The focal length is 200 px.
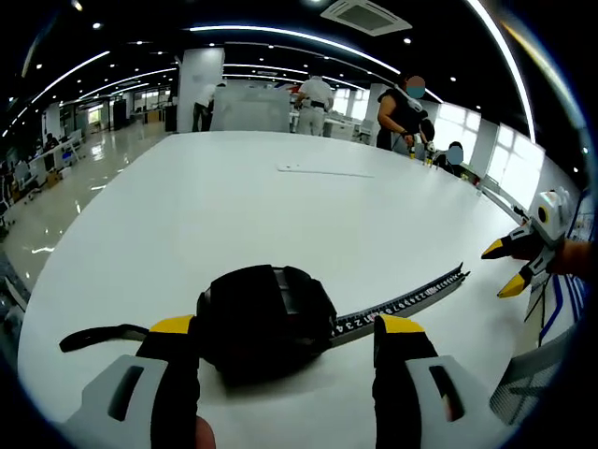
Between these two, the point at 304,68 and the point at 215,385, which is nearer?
the point at 215,385

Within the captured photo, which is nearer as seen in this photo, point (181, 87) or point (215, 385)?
point (215, 385)

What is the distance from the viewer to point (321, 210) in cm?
34.0

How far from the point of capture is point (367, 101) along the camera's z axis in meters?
5.16

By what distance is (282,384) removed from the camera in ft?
0.38

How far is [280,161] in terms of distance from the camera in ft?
1.78

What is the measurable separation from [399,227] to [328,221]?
146 millimetres

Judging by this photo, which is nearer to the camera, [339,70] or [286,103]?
[286,103]

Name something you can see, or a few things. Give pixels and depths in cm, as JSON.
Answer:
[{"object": "case", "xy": [266, 319], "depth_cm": 8.3}]

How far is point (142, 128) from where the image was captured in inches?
138.21

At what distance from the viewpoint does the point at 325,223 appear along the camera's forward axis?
0.31 metres

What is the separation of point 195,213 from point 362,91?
23.340 ft

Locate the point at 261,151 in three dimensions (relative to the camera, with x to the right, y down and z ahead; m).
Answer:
(-0.112, -0.255, 0.615)

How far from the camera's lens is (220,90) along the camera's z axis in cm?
85.5

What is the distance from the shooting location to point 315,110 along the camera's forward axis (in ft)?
7.37

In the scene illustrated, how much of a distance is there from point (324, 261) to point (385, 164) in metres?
0.75

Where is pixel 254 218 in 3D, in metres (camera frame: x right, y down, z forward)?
(-0.060, -0.014, 0.291)

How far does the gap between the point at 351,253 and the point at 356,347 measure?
5.22 inches
